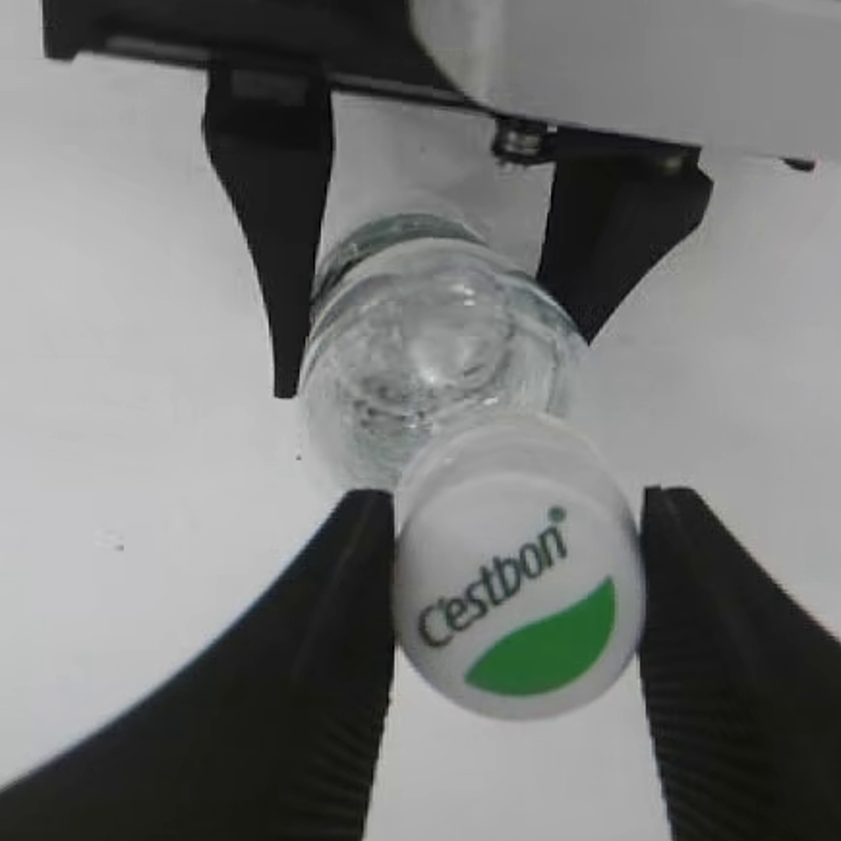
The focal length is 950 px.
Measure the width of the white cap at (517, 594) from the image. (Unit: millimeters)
28 millimeters.
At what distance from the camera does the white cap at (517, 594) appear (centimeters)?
10.5 centimeters.
